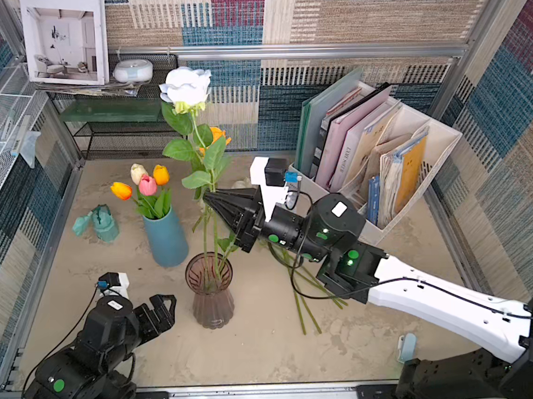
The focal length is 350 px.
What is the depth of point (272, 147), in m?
1.262
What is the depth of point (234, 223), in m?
0.554
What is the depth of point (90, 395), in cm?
51.1
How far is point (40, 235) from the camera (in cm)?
104.0
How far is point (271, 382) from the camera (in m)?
0.792
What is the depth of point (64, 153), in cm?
120.2
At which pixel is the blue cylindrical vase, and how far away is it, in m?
(164, 231), 0.813 m
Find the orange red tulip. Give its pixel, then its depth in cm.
(124, 191), 74.3 cm
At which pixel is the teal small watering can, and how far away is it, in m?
(100, 221), 0.955 m
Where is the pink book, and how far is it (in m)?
(332, 151), 0.934 m
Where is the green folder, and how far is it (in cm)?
(305, 150), 101.0 cm
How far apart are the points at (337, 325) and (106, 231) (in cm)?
65.4
